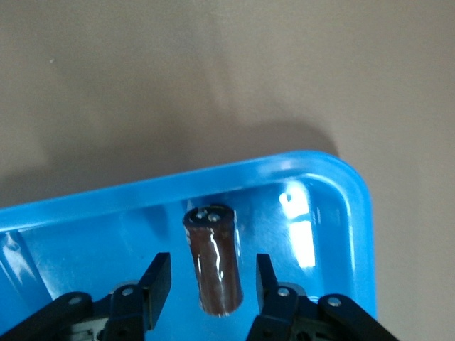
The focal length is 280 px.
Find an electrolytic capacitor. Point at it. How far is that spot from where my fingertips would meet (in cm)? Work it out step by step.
Where the fingertips would meet: pixel (212, 277), depth: about 16.4 cm
Electrolytic capacitor: pixel (213, 259), depth: about 14.5 cm
Forward = object depth - fingertip depth = 14.5 - 16.4 = -1.9 cm
Right of the fingertips: about 0.2 cm
Down from the fingertips: about -1.7 cm
Distance = sqrt(forward^2 + right^2 + down^2) = sqrt((-1.9)^2 + 0.2^2 + (-1.7)^2) = 2.6 cm
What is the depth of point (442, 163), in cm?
16.2
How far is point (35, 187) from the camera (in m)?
0.173
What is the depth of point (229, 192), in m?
0.169
